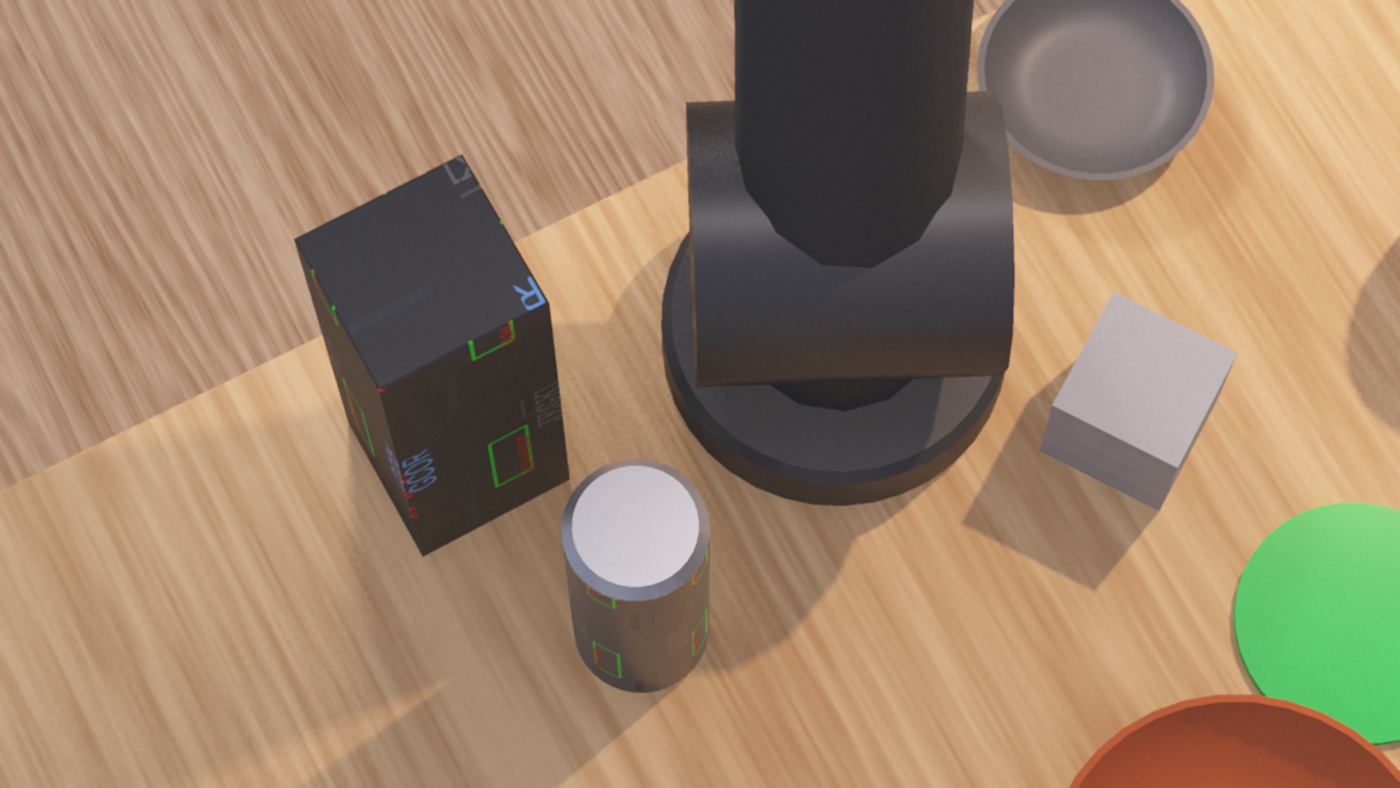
* **the bowl seen at (1097, 82) depth estimate:** 4.6 ft
* **nearer of pixel (1075, 13) and the box seen at (440, 352):** The box seen at (440, 352)
* **the cube seen at (1136, 401) depth from viewpoint:** 4.2 ft
* **real distance the can seen at (638, 574) to pixel (499, 628):** 0.5 ft
* **pixel (499, 628) distance from viewpoint:** 4.3 ft
* **camera range to pixel (786, 315):** 4.0 ft
* **closer to camera (the can seen at (638, 574) vs pixel (301, 23)):** The can seen at (638, 574)
